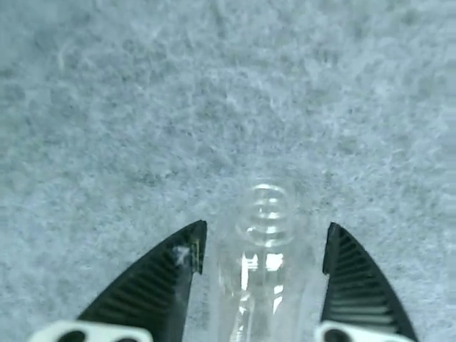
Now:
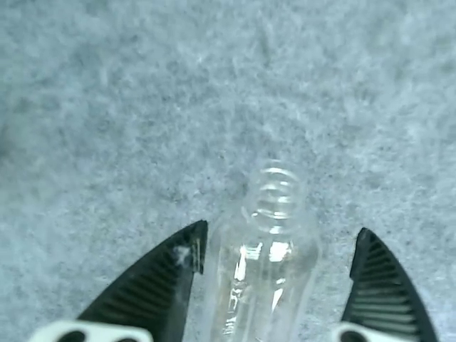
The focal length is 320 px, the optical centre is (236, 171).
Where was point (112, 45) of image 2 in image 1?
[65, 26]
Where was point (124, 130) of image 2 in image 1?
[88, 113]
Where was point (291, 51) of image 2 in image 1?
[244, 15]
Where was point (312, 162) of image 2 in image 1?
[281, 130]
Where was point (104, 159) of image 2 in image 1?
[73, 145]
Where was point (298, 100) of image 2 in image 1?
[258, 67]
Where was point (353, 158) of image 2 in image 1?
[322, 124]
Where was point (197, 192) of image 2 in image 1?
[169, 172]
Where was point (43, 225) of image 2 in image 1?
[23, 218]
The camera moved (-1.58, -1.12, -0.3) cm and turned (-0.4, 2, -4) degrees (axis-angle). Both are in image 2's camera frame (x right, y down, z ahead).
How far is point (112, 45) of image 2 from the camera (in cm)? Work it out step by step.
Match in image 1: (65, 26)
Lens distortion: small
Without the rotation = (65, 26) rotated by (0.4, -2, 4) degrees = (61, 8)
Parallax in x = 61 - 112 = -51 px
Pixels from centre = 61 - 236 = -175 px
Depth = (focal length * move right - pixels from centre * move ahead) / parallax = (320 * (-1.58) - (-175) * (-0.3)) / (-51) = (-505.6 - 52.5) / (-51) = -558.1 / (-51) = 10.9 cm
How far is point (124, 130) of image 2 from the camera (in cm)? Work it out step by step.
Match in image 1: (88, 113)
Lens distortion: small
Without the rotation = (88, 113) rotated by (0.4, -2, 4) degrees = (79, 99)
Parallax in x = 79 - 124 = -45 px
Pixels from centre = 79 - 236 = -157 px
Depth = (focal length * move right - pixels from centre * move ahead) / parallax = (320 * (-1.58) - (-157) * (-0.3)) / (-45) = (-505.6 - 47.1) / (-45) = -552.7 / (-45) = 12.3 cm
